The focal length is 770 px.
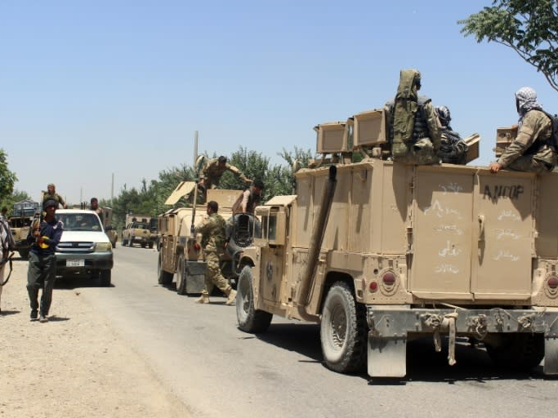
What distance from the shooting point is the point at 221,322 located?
1318 centimetres

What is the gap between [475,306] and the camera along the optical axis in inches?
341

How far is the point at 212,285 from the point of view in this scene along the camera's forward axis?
16.2 meters

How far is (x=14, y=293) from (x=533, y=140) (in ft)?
42.2

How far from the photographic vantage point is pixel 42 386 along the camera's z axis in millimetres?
7619

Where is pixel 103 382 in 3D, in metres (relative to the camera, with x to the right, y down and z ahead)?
(-1.79, 1.77, 7.87)

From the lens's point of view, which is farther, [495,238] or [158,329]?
[158,329]

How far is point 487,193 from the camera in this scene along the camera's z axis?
855 cm

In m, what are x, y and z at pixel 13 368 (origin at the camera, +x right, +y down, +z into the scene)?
(-2.92, 1.76, 8.51)

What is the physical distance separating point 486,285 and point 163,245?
43.3 feet

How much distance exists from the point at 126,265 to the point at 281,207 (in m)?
19.8

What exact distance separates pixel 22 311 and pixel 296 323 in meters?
4.97

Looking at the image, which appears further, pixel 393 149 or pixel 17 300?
pixel 17 300

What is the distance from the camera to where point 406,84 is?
27.0 ft

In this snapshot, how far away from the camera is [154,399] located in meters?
7.16

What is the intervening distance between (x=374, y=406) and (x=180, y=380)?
2.17 metres

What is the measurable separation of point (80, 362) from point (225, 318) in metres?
4.87

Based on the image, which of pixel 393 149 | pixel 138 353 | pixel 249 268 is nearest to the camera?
pixel 393 149

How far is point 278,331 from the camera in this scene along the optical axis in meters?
12.5

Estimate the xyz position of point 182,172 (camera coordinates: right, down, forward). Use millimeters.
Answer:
(-7883, -2974, 63070)

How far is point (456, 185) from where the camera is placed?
333 inches

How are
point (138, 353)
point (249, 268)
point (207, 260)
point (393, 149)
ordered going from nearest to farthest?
point (393, 149) < point (138, 353) < point (249, 268) < point (207, 260)

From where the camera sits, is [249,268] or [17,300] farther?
[17,300]
